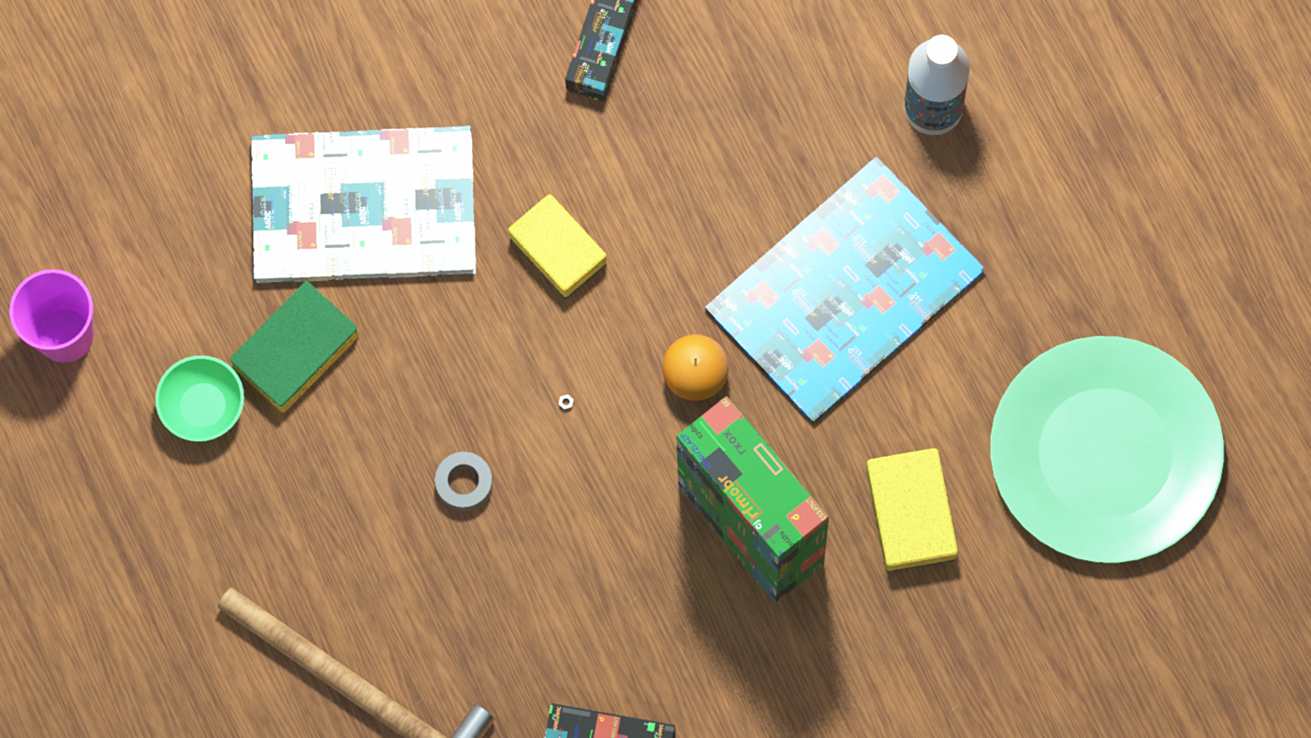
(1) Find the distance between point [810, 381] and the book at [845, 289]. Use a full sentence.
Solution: The straight-line distance between point [810, 381] and the book at [845, 289] is 0.3 feet.
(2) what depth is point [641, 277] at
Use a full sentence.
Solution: Looking through the camera, point [641, 277] is about 14.9 feet away.
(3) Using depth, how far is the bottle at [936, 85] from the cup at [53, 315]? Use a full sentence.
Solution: The bottle at [936, 85] and the cup at [53, 315] sit about 3.1 feet from each other.
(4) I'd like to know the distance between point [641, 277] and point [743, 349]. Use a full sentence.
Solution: distance from point [641, 277] to point [743, 349] is roughly 0.4 feet
